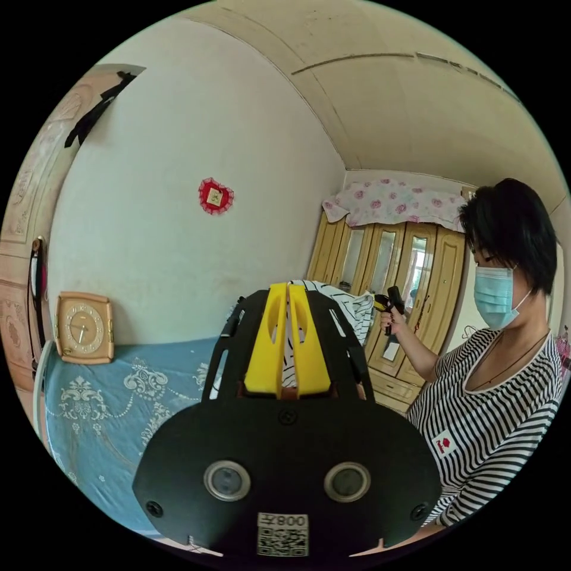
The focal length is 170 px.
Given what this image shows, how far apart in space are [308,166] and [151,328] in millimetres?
2789

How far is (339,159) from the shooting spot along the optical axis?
2.792 metres

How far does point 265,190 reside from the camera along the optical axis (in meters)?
1.667

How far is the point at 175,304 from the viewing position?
48.02 inches

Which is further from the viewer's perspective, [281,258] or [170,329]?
[281,258]

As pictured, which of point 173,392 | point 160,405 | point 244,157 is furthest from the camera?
point 244,157

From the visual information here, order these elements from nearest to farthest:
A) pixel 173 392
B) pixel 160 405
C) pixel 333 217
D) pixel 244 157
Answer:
pixel 160 405
pixel 173 392
pixel 244 157
pixel 333 217

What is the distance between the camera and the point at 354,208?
2.310 m

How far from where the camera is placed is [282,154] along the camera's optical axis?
1666 mm

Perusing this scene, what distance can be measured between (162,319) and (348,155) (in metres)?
4.053

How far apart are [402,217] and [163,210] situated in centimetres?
266.8

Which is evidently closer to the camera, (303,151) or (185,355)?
(185,355)

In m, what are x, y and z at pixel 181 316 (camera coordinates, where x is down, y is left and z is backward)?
(0.229, 0.945, -1.283)

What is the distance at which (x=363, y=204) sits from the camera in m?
2.217

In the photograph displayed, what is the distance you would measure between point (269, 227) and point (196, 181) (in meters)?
0.981

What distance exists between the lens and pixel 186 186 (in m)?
1.025

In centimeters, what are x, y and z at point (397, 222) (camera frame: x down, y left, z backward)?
(-91.8, -148.4, -189.0)

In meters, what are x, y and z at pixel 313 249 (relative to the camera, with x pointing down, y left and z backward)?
(-0.693, -0.434, -2.785)

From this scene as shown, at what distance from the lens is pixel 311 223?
2.569 meters

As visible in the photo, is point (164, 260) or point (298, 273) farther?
point (298, 273)

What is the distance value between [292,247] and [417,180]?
300.3 centimetres

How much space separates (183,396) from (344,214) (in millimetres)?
2888

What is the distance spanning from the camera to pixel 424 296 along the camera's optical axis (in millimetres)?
1796
